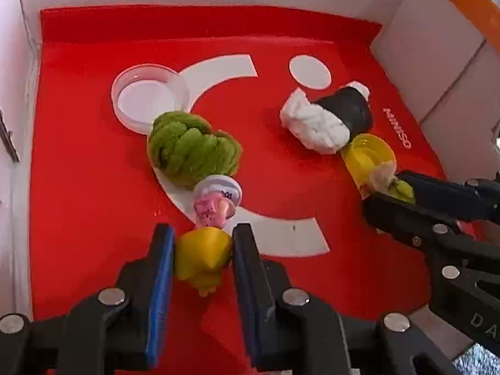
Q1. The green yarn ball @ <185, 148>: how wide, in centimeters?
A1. The green yarn ball @ <185, 148> measures 4.1 cm across.

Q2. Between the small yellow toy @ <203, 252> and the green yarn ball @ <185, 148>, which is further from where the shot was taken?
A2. Comparing how far the green yarn ball @ <185, 148> and the small yellow toy @ <203, 252> are from the camera, the farther is the green yarn ball.

